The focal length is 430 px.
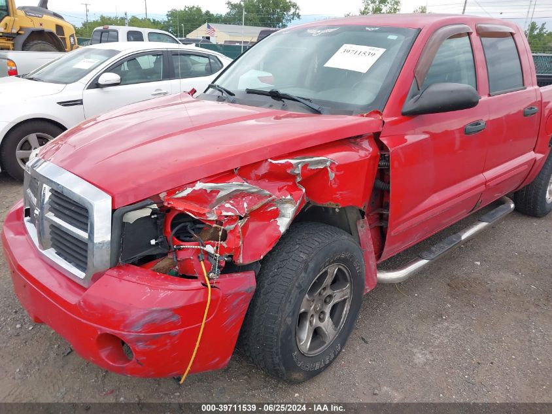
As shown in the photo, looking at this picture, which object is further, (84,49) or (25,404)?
(84,49)

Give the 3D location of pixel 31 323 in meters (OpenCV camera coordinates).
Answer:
(-1.52, 0.73, 2.65)

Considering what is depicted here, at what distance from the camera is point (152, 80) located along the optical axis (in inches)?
241

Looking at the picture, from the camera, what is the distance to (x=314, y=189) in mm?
2070

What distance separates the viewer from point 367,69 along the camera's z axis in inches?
102

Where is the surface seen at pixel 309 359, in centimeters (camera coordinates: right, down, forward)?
(17, 79, 220)

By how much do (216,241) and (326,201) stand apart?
627mm

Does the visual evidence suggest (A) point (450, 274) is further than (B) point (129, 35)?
No

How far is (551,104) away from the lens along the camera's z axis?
3887 mm

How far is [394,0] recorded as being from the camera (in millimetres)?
58958

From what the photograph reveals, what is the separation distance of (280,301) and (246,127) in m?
0.86

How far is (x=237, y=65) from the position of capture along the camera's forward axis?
3.38 meters

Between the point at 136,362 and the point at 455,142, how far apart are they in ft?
7.47

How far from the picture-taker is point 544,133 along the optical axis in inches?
153

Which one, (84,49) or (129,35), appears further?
(129,35)

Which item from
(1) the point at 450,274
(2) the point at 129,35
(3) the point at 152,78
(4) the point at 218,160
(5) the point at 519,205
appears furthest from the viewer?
(2) the point at 129,35

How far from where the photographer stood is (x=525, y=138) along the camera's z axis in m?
3.61

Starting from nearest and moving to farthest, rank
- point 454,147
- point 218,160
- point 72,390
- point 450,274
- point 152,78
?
point 218,160
point 72,390
point 454,147
point 450,274
point 152,78

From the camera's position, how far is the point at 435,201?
9.19ft

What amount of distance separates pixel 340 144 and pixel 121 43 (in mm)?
5118

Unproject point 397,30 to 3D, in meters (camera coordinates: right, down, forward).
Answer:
(0.78, -1.14, 2.74)

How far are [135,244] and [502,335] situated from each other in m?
2.37

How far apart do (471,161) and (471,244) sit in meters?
1.33
